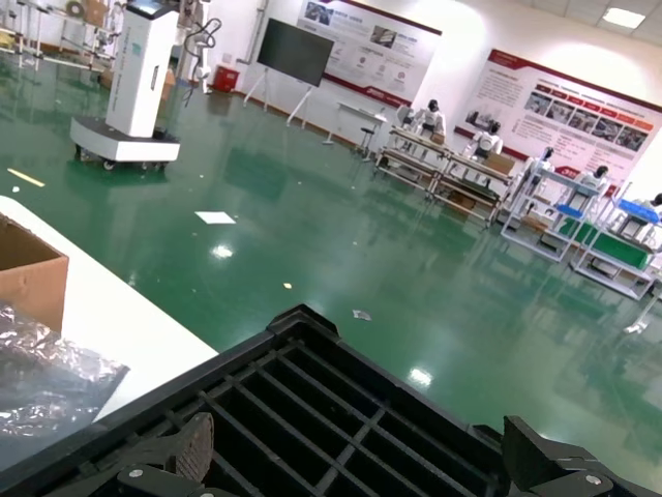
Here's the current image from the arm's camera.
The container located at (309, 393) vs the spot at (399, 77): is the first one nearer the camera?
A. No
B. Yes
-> B.
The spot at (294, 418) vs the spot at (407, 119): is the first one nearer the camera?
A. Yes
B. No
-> A.
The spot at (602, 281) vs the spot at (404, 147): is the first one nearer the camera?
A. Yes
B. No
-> A.
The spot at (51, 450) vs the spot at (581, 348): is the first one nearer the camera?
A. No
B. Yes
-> B.
